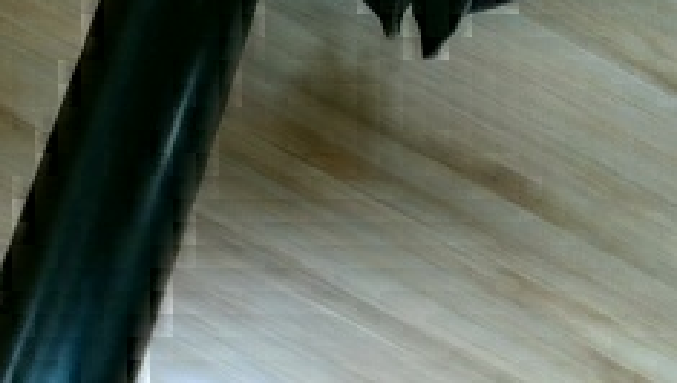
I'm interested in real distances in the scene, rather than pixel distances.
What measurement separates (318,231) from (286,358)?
0.028 metres

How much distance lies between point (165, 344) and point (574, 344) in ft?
0.295

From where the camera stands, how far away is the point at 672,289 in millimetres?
212

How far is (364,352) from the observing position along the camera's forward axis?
19.4 centimetres

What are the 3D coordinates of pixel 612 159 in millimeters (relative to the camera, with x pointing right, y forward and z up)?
(63, 215, 7)

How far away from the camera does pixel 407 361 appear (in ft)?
0.641

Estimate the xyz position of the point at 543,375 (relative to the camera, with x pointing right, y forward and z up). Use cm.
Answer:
(4.4, 20.0, -4.0)

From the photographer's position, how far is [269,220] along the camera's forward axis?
0.639 ft

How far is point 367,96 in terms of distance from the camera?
0.204 meters

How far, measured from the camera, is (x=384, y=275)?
0.650ft

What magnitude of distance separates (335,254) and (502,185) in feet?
0.138

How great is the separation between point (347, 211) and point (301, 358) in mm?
34

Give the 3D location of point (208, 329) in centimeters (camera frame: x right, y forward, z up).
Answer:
(-2.8, 18.9, -3.0)

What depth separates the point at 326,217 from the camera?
198 millimetres

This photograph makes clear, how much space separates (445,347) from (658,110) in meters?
0.077

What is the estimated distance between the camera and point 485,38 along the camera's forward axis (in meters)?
0.213

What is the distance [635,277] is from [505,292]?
31 millimetres

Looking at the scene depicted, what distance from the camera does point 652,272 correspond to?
211 mm
